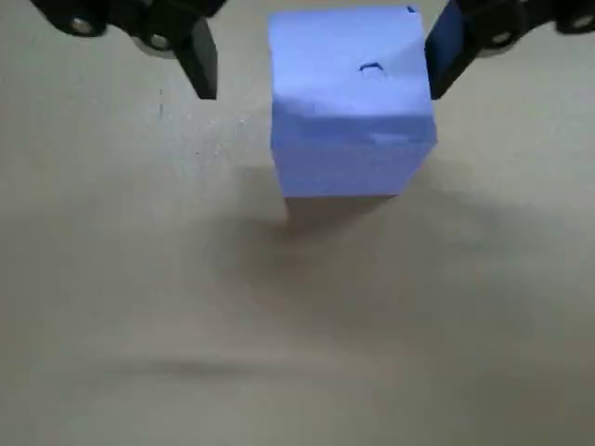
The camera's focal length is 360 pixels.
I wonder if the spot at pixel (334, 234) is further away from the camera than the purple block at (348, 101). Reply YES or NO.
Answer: YES.
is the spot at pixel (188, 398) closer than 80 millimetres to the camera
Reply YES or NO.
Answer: NO.
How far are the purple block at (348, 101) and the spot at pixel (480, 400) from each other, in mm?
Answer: Around 141 millimetres, point to point.
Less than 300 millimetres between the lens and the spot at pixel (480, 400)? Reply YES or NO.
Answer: YES.
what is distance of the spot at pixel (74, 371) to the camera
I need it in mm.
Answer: Its depth is about 168 millimetres.
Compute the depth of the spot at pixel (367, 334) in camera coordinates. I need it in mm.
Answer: 167 millimetres from the camera.
